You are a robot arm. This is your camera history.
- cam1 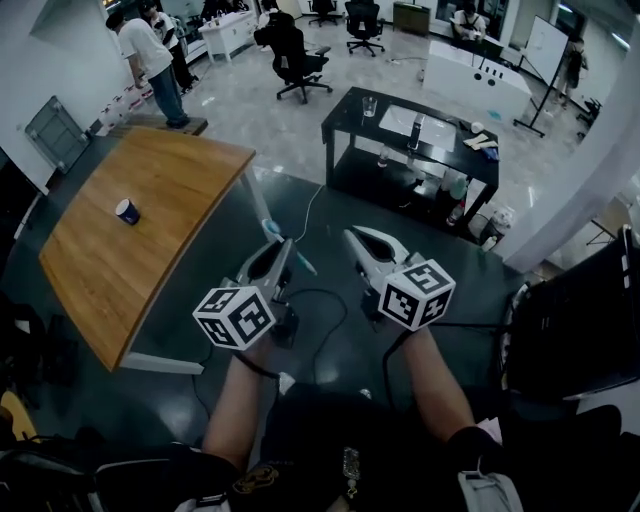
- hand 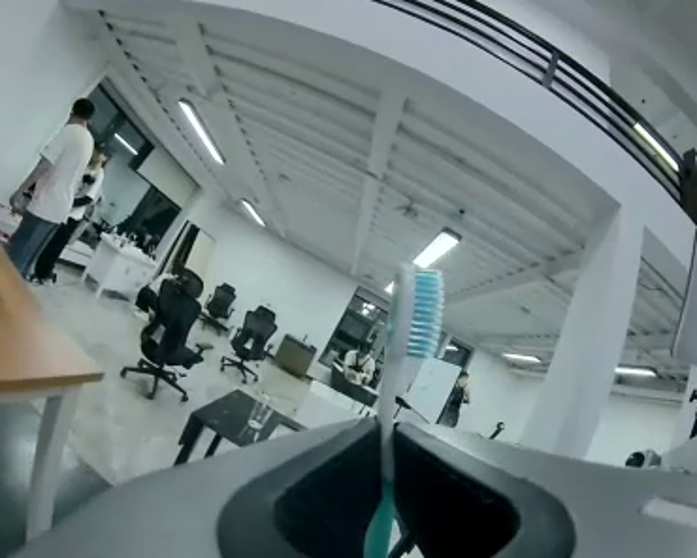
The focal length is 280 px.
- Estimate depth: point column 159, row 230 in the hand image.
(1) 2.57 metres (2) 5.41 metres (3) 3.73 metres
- (2)
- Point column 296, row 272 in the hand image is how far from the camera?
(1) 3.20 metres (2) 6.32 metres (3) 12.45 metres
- (2)
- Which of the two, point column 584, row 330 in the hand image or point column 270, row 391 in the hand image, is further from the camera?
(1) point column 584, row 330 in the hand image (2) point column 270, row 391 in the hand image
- (2)
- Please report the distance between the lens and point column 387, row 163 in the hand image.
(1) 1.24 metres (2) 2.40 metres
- (2)
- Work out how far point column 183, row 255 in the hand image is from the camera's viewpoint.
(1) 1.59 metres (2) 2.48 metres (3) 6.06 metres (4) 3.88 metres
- (3)
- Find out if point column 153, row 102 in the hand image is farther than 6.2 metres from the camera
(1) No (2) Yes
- (1)
